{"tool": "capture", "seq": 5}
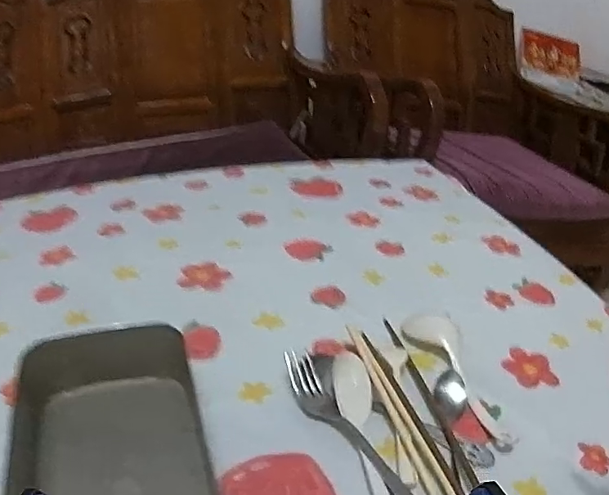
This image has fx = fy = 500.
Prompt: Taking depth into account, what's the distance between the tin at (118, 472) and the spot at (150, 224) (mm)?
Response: approx 382 millimeters

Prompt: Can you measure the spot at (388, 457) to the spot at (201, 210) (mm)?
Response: It's about 435 millimeters.

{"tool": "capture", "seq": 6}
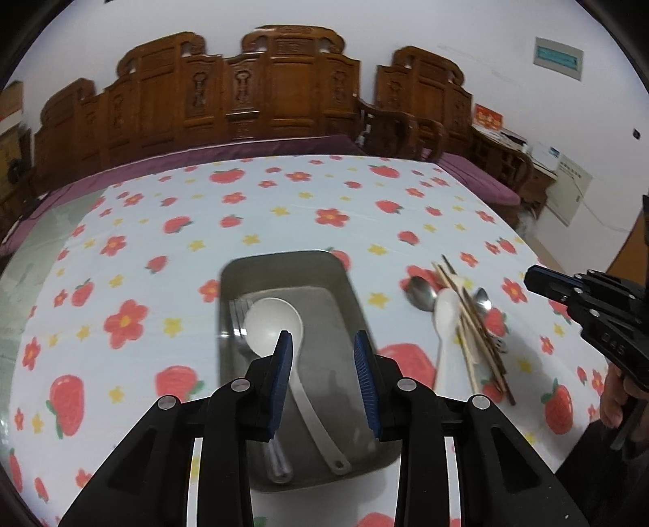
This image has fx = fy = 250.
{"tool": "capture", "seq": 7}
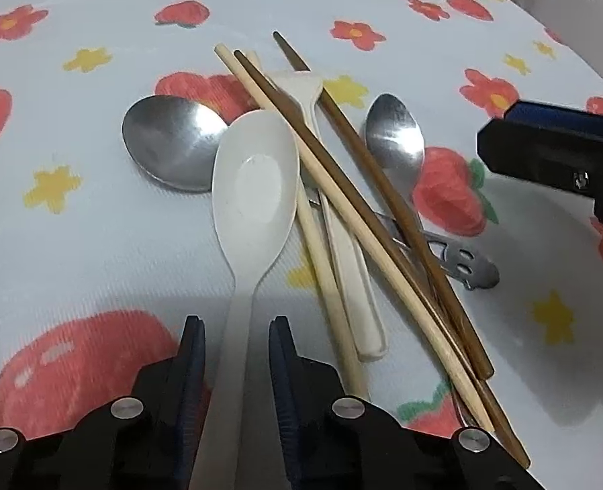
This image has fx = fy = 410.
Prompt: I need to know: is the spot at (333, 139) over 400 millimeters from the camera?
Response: No

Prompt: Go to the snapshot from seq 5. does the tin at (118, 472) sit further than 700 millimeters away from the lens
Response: No

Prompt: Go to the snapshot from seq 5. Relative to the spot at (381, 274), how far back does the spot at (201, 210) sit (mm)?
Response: The spot at (201, 210) sits 117 millimeters further back.

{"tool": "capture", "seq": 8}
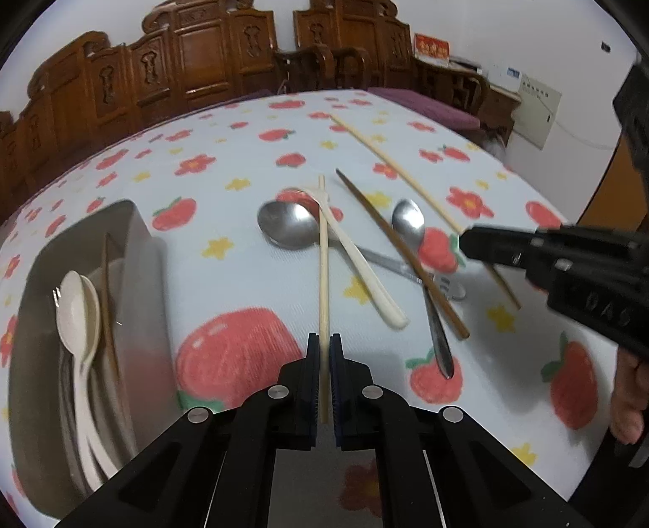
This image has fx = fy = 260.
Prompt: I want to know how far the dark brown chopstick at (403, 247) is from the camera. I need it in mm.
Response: The dark brown chopstick at (403, 247) sits about 189 millimeters away.

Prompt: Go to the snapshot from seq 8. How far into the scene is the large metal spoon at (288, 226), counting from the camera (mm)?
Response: It's 184 millimeters away.

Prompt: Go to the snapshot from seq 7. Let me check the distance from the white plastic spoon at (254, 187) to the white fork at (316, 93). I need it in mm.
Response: About 55 millimeters, straight-line.

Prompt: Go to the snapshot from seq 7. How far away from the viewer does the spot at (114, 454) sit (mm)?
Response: 61 millimeters, roughly.

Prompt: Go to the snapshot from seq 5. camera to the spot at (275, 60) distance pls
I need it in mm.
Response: The spot at (275, 60) sits about 1401 millimeters away.

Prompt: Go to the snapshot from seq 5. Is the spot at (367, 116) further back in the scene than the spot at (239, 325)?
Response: Yes

